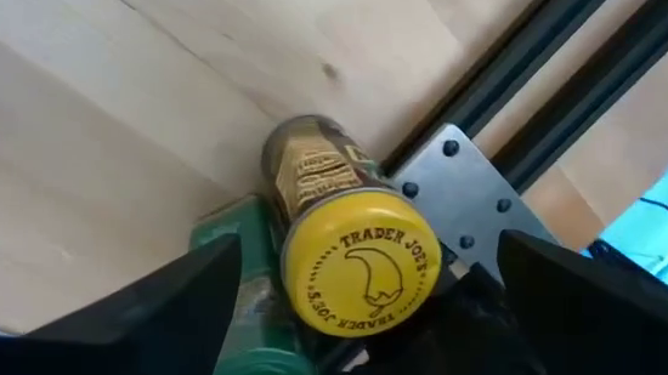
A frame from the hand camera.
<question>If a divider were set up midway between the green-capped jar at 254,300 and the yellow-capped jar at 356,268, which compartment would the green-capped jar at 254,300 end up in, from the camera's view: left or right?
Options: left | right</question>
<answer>left</answer>
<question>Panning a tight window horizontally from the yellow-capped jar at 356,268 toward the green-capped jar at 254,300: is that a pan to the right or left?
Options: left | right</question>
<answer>left</answer>
